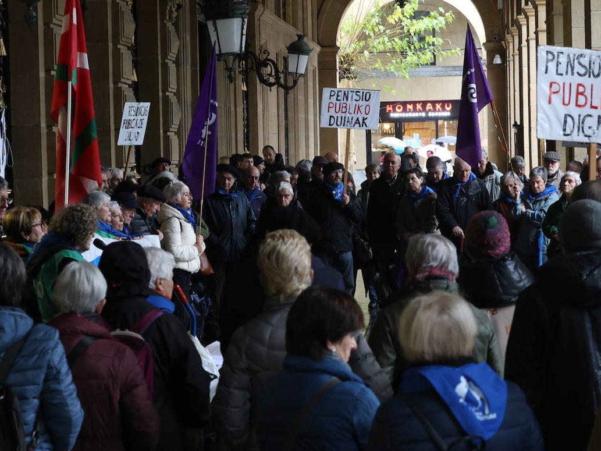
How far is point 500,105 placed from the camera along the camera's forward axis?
3634 cm

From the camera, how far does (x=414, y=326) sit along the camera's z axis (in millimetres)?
3053

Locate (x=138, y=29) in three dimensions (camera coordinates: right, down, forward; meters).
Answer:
(-2.33, -2.82, 15.10)

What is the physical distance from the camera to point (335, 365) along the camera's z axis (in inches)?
135

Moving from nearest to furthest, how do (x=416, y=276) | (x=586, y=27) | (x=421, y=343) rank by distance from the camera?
(x=421, y=343)
(x=416, y=276)
(x=586, y=27)

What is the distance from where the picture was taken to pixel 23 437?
3.60 m

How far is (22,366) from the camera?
3656 millimetres

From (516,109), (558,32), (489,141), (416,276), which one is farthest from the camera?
(489,141)

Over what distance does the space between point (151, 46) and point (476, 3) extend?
2348 centimetres

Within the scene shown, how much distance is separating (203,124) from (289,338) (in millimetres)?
5561

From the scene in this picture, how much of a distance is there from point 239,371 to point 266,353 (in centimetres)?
13

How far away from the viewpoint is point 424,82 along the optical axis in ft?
181

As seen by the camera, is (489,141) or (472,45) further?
(489,141)

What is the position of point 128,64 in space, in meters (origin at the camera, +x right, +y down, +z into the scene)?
(-2.30, -2.15, 14.02)

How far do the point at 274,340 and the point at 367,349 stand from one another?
14.6 inches

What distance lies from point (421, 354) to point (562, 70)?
14.9 ft

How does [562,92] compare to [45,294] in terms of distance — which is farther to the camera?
[562,92]

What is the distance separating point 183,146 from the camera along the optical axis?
54.2ft

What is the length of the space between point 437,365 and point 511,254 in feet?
7.42

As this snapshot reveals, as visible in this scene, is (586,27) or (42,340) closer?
(42,340)

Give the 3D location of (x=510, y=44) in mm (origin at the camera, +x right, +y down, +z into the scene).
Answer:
(6530, -5627, 32867)

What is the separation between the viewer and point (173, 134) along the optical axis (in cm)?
1586

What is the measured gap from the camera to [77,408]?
376 centimetres
